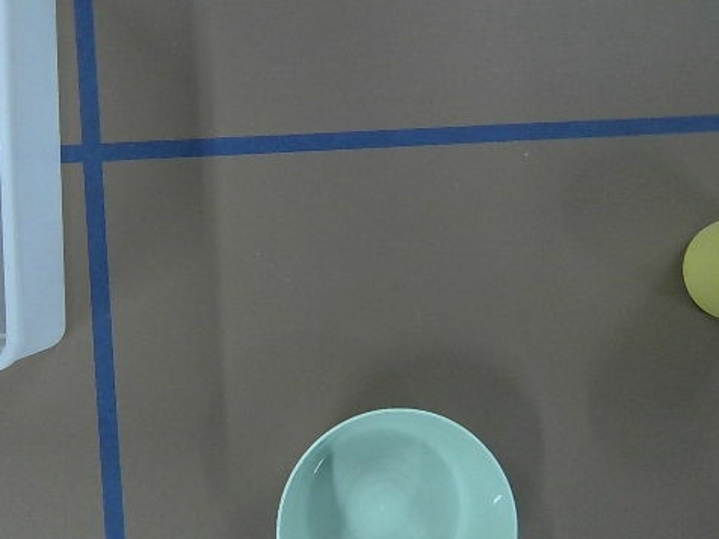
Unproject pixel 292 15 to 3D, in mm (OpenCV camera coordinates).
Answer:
(-37, -140, 394)

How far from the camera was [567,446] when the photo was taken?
0.395 m

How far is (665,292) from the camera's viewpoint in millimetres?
409

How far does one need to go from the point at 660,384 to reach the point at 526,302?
3.56 inches

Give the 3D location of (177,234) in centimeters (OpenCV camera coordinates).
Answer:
(-9.8, -1.9, 37.6)

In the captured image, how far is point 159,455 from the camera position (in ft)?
1.196

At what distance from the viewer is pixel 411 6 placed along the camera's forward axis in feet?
1.324

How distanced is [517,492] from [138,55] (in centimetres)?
31.8

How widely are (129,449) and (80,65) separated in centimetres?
20.7

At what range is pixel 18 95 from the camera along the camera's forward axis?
293 millimetres

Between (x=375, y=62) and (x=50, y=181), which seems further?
(x=375, y=62)

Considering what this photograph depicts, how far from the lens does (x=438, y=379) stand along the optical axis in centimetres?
38.9

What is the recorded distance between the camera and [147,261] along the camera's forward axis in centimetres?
37.2

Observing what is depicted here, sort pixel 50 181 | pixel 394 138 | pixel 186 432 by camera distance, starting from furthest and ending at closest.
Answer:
pixel 394 138, pixel 186 432, pixel 50 181

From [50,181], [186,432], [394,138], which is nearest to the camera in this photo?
[50,181]

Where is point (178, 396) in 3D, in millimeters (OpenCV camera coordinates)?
(-96, 68, 368)

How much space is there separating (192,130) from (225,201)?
43 mm

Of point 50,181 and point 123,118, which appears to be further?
point 123,118

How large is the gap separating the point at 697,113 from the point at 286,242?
0.250 metres

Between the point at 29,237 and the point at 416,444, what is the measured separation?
0.220 m

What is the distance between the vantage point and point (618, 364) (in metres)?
0.402

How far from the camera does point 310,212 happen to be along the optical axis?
386 mm

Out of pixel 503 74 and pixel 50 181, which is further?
pixel 503 74
